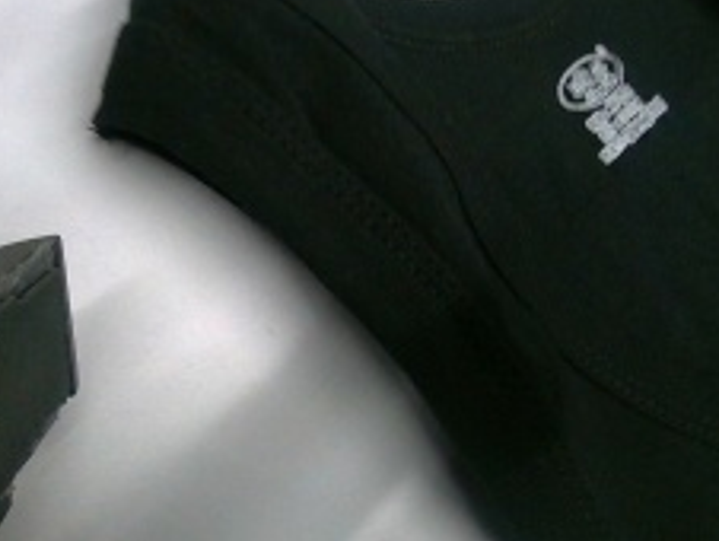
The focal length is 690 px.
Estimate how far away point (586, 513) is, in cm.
12.2
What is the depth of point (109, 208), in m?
0.116
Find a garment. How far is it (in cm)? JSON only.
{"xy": [532, 154], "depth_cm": 15.0}
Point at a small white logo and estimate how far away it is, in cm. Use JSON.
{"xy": [596, 93], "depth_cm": 16.4}
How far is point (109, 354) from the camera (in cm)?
10.7
